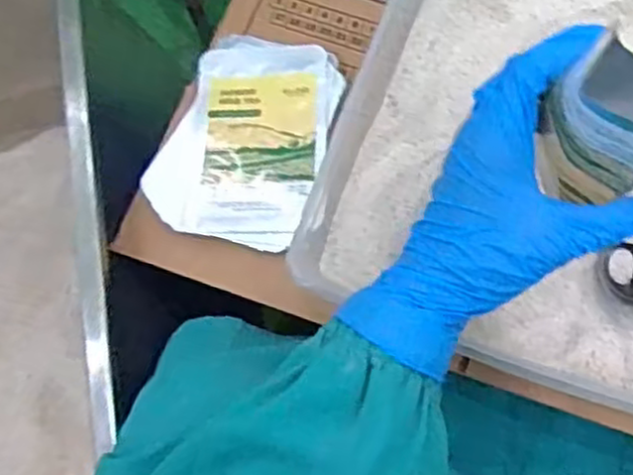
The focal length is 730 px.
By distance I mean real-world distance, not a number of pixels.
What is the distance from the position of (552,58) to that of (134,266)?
1.064 ft

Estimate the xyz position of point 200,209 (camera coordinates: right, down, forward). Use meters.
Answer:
(-0.070, -0.019, 0.509)

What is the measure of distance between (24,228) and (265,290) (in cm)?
41.3

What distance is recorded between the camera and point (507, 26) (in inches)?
18.49

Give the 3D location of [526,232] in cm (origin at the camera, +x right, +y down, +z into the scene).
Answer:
(9.3, -0.2, 31.2)

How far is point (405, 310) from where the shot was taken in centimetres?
32.6

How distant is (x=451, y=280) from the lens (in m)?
0.325

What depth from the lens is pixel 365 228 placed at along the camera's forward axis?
0.434m

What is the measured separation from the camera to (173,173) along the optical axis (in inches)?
20.46

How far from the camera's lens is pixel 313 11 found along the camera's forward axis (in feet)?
1.752

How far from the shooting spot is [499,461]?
469 mm

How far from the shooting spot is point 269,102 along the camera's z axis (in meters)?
0.516

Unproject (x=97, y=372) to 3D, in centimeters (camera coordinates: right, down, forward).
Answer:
(-12.0, 7.8, 47.1)

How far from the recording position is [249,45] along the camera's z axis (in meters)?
0.530
